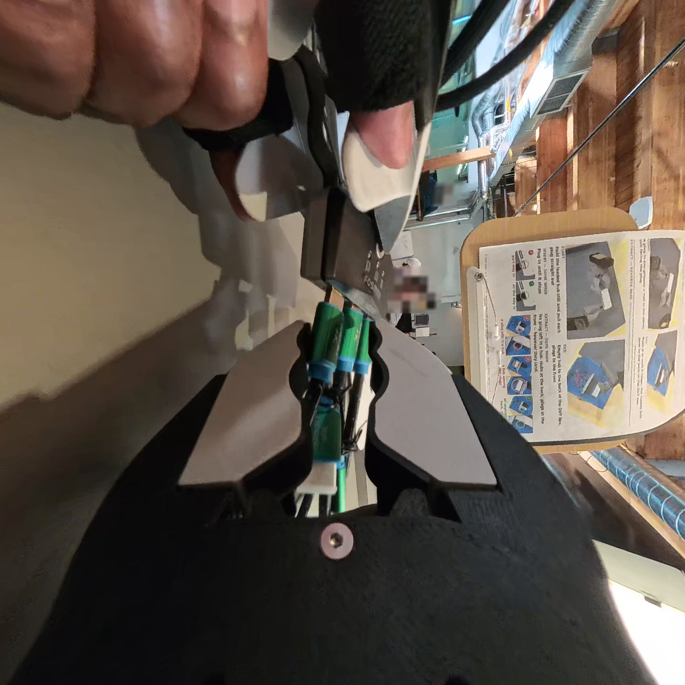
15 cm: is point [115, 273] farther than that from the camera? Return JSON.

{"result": false}

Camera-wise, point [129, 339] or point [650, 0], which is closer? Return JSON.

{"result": "point [129, 339]"}

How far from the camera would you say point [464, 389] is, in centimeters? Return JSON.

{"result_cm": 8.8}

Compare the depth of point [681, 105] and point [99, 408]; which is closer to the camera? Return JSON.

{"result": "point [99, 408]"}

